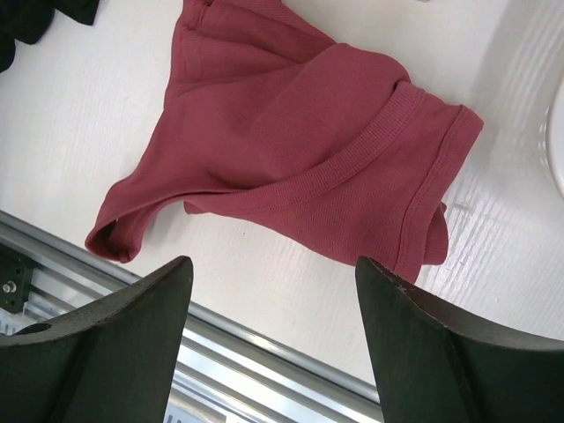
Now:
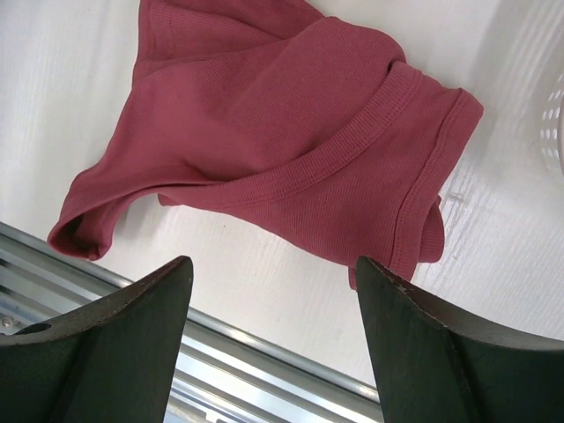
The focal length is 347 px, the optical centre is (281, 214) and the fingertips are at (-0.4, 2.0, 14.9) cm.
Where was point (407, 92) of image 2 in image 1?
[411, 109]
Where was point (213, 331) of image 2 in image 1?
[235, 337]
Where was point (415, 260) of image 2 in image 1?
[419, 263]
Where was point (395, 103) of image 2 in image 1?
[400, 118]
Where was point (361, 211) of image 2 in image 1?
[370, 216]
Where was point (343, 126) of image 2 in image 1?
[353, 139]
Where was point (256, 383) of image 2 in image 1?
[273, 387]
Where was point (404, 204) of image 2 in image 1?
[409, 208]
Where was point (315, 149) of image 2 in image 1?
[327, 160]
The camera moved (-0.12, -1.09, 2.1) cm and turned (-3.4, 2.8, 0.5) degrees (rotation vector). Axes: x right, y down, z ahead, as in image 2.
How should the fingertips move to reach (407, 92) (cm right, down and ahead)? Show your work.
Same point in image 1: (411, 109)
Lens distortion: small
With the camera's turn undone = (411, 109) rotated by (3.4, -2.8, -0.5) degrees = (393, 87)
Shift in x = 393 − 407 = -14 px
Pixels from centre = 393 − 281 = 112 px
Depth = (focal length × move right − pixels from centre × move ahead) / shift = (347 × (-0.12) − 112 × 2.1) / (-14) = (-41.64 − 235.2) / (-14) = -276.84 / (-14) = 19.8 cm
Right of the camera = (x − centre x) × depth / focal length = (407 − 281) × 19.8 / 347 = 7.2 cm
Down from the camera = (y − centre y) × depth / focal length = (92 − 214) × 19.8 / 347 = -7.0 cm
From the fingertips = (right, down, depth) − fingertips = (7.2, -7.0, 19.8) − (-0.4, 2.0, 14.9) = (7.6, -9.0, 4.9) cm
Between the fingers? no
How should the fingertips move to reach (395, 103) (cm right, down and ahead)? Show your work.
Same point in image 1: (400, 118)
Lens distortion: small
With the camera's turn undone = (400, 118) rotated by (3.4, -2.8, -0.5) degrees = (382, 96)
Shift in x = 382 − 395 = -13 px
Pixels from centre = 382 − 281 = 101 px
Depth = (focal length × move right − pixels from centre × move ahead) / shift = (347 × (-0.12) − 101 × 2.1) / (-13) = (-41.64 − 212.1) / (-13) = -253.74 / (-13) = 19.5 cm
Right of the camera = (x − centre x) × depth / focal length = (395 − 281) × 19.5 / 347 = 6.4 cm
Down from the camera = (y − centre y) × depth / focal length = (103 − 214) × 19.5 / 347 = -6.2 cm
From the fingertips = (right, down, depth) − fingertips = (6.4, -6.2, 19.5) − (-0.4, 2.0, 14.9) = (6.8, -8.2, 4.6) cm
Between the fingers? no
